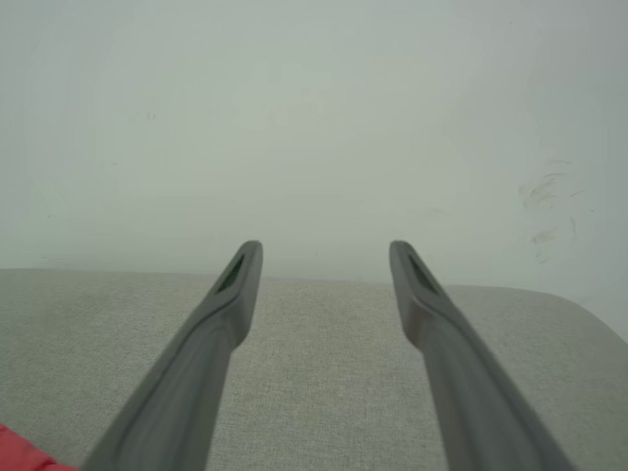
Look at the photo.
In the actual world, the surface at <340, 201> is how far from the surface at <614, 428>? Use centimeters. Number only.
48.5
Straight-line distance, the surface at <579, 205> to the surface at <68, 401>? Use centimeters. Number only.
79.7
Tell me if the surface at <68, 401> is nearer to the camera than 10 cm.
no
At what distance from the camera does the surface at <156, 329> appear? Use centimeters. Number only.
38.7
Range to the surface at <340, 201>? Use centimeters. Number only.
62.8
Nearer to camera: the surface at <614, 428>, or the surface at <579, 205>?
surface at <614, 428>
